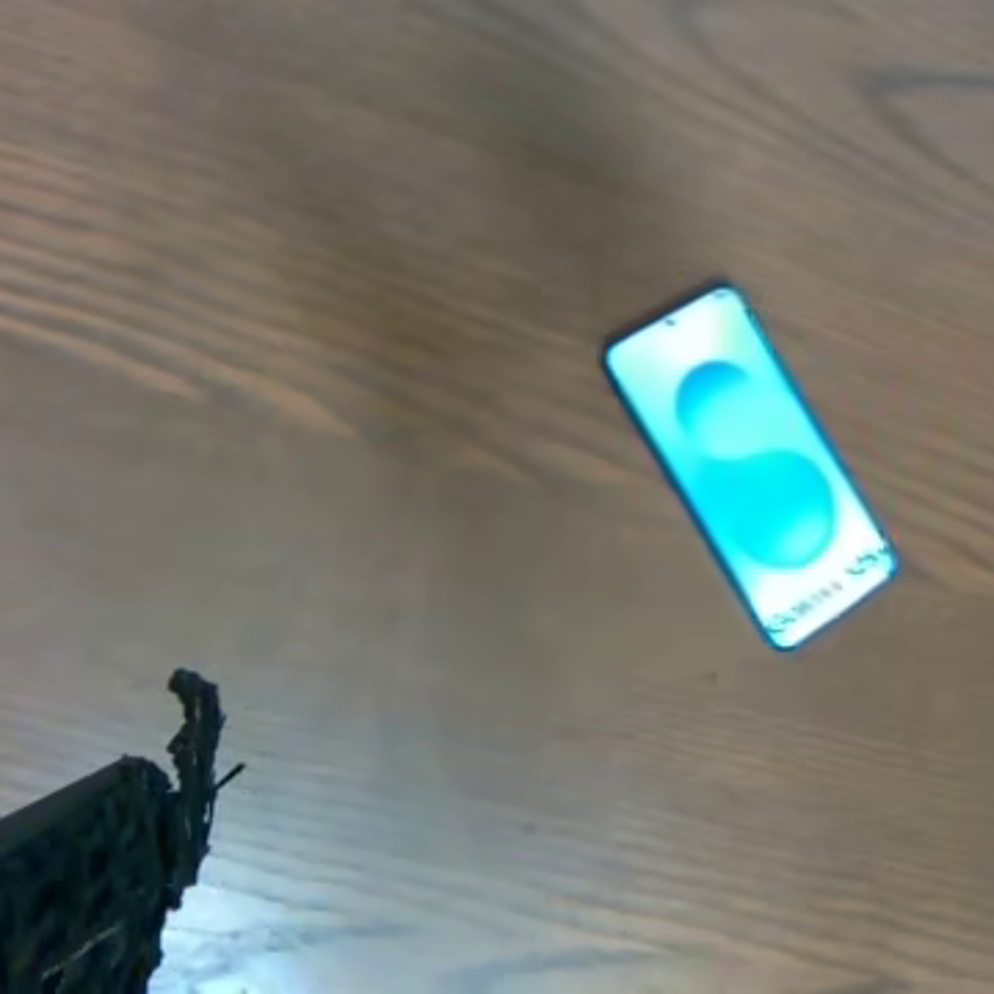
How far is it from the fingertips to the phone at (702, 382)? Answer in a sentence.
The separation between the fingertips and the phone measures 32cm.

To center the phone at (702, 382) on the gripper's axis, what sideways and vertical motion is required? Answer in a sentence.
The sideways and vertical offset from the gripper's axis to the phone at (702, 382) is 3cm right and 6cm down.

